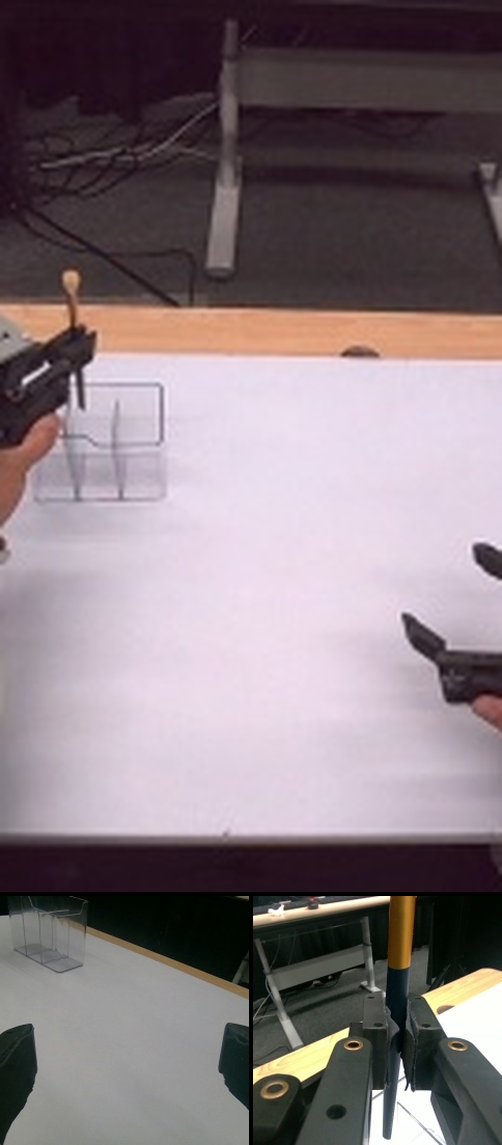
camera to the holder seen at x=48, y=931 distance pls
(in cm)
32.1 cm
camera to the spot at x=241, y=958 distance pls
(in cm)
157.3 cm
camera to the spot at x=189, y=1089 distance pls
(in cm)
21.1 cm
